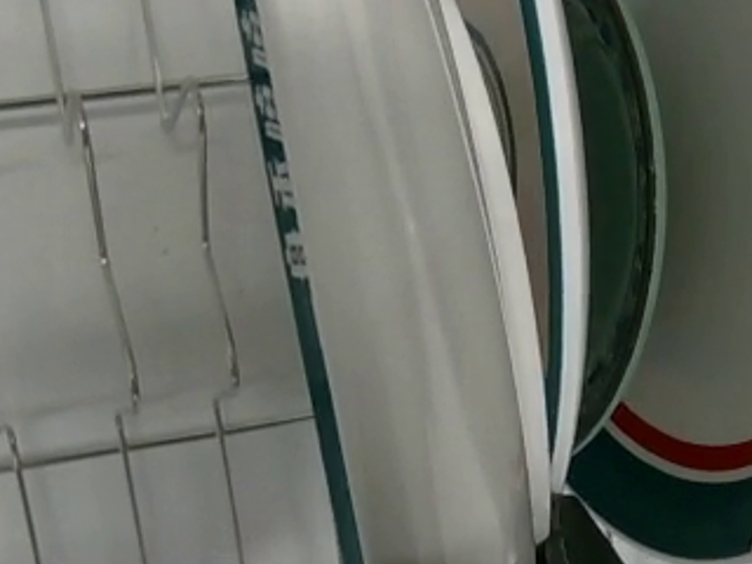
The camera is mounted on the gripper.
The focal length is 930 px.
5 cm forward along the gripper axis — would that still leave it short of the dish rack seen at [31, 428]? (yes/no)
Yes.
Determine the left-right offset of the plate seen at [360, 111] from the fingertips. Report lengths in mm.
10 mm left to line up with the plate seen at [360, 111].
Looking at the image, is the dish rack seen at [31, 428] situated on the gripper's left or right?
Confirmed: left.
